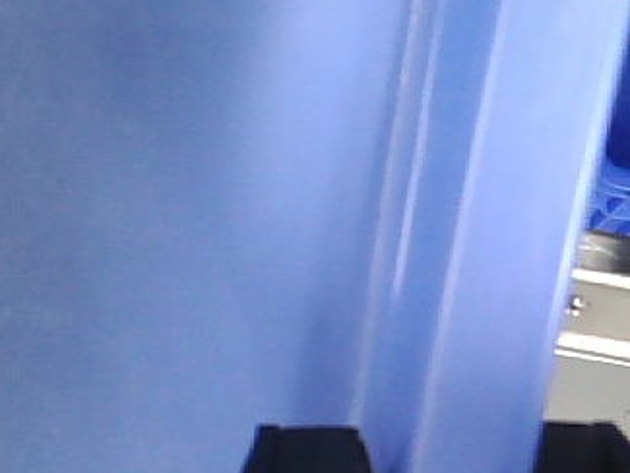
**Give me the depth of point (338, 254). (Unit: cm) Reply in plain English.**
Looks like 18.7 centimeters.

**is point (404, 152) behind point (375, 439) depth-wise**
Yes.

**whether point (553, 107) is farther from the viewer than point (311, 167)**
No.

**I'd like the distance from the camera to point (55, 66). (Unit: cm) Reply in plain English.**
I'd say 19.1 centimeters.

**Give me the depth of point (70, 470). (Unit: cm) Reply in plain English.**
Depth: 19.0 centimeters.

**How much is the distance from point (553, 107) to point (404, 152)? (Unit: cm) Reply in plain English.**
Roughly 7.6 centimeters.

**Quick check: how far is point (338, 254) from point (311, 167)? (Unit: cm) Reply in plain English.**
Straight line: 1.9 centimeters.

